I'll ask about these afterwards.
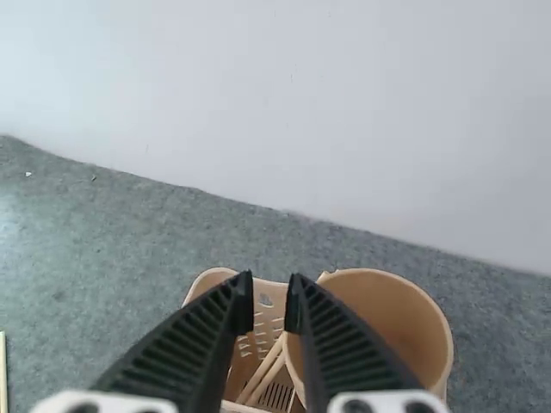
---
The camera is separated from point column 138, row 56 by 41.2 cm.
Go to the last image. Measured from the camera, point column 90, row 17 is 39.2 cm away.
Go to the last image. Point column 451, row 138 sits 37.1 cm from the camera.
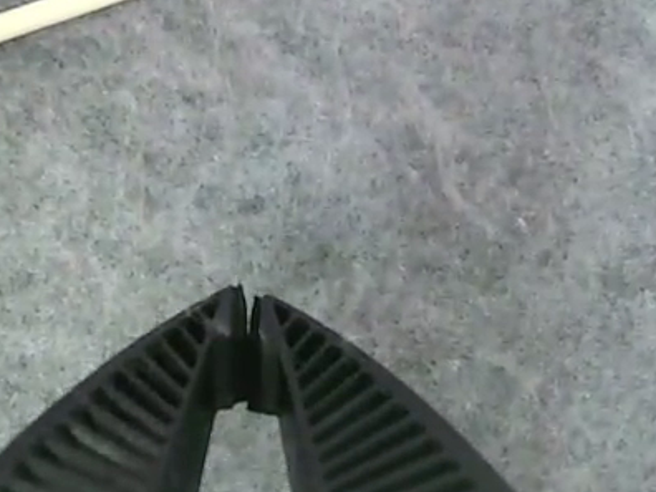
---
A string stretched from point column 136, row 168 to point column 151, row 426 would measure 7.6 cm.
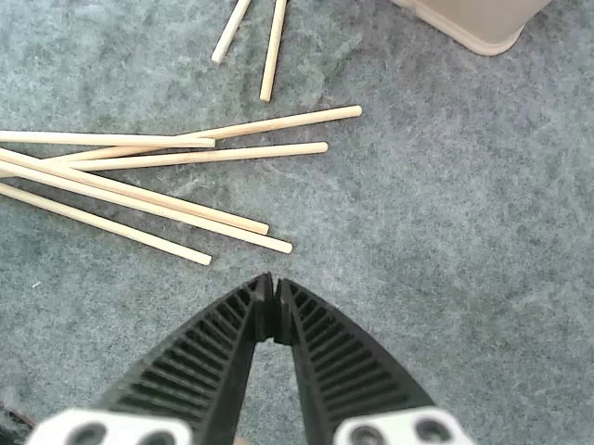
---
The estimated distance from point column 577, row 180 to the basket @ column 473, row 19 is 10.8 cm.
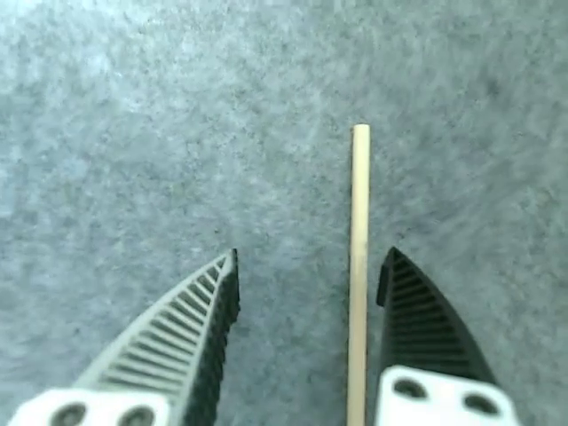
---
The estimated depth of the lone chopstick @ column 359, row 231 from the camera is 14.4 cm.
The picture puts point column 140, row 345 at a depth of 9.1 cm.
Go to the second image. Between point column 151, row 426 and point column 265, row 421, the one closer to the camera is point column 151, row 426.
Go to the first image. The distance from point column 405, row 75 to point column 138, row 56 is 26.9 cm.
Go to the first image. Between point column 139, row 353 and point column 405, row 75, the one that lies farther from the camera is point column 405, row 75.
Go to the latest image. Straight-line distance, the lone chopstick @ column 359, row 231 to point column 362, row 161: 2.4 cm.
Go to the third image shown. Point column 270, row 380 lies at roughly 22.4 cm from the camera.
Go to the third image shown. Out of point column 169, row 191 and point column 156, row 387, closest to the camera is point column 156, row 387.
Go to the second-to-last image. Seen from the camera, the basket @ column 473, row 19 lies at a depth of 22.5 cm.
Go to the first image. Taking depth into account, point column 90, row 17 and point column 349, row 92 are 26.7 cm apart.
